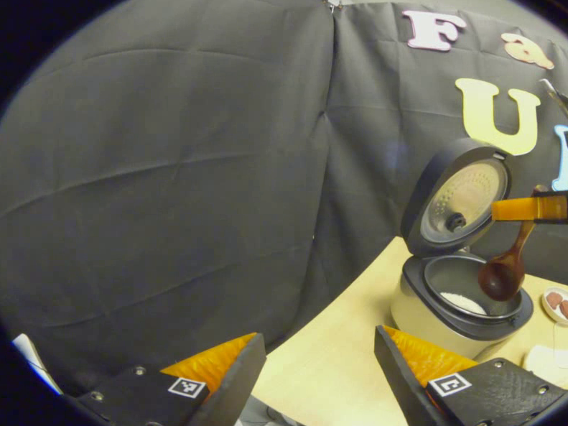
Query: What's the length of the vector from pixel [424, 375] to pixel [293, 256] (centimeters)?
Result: 86.8 cm
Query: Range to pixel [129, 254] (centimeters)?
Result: 53.9 cm
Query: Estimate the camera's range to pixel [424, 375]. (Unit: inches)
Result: 2.5 in
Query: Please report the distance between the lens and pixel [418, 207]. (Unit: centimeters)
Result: 31.3 cm
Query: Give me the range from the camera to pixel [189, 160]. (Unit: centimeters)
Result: 61.9 cm
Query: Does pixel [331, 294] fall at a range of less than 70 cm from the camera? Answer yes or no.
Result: no
